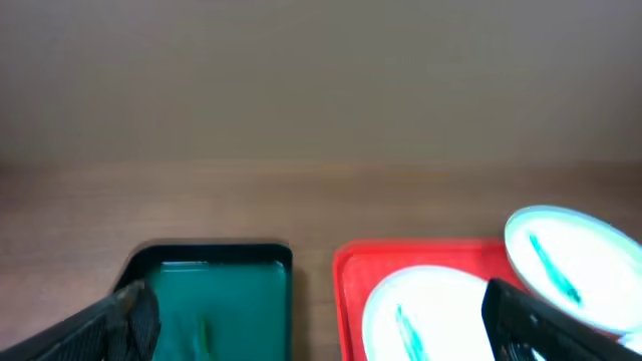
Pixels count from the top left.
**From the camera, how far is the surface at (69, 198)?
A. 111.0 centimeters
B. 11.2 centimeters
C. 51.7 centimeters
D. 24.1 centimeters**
C.

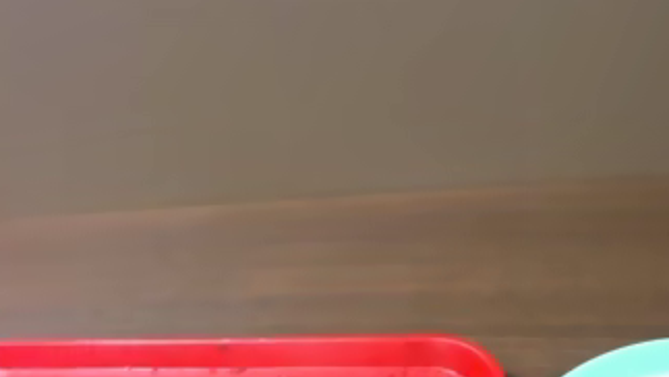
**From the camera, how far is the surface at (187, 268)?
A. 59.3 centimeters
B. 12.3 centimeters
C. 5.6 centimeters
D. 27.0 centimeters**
A.

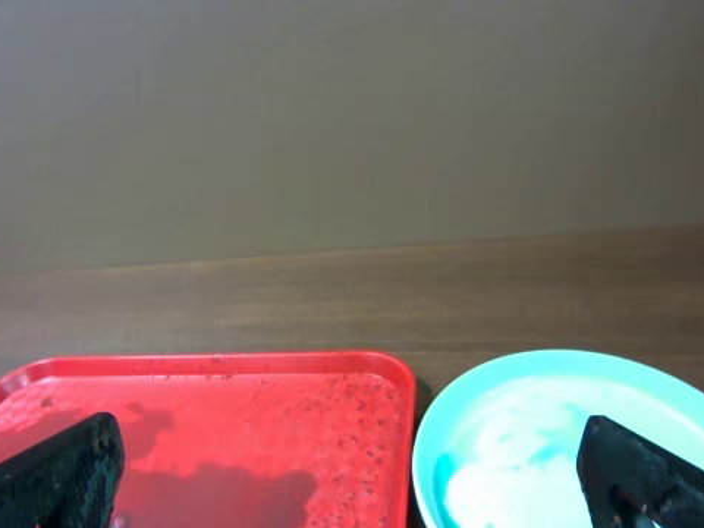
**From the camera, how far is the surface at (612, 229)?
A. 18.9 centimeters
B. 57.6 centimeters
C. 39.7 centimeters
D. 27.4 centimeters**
B.

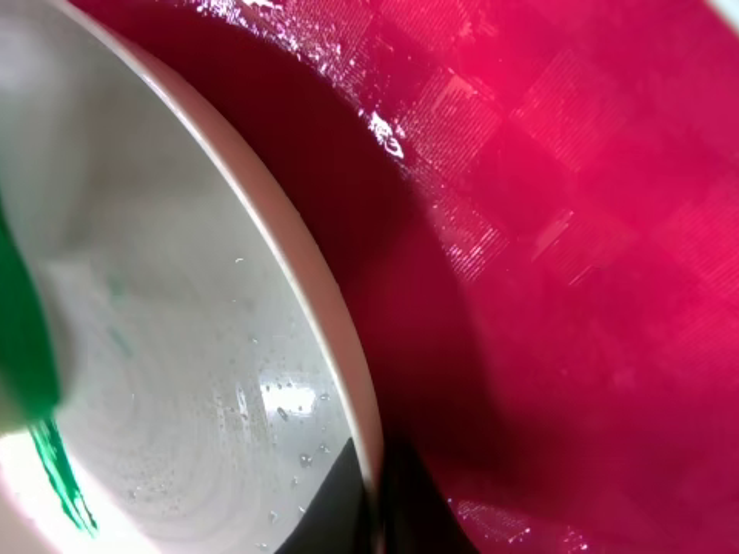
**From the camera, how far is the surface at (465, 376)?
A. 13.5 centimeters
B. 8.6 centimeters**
B.

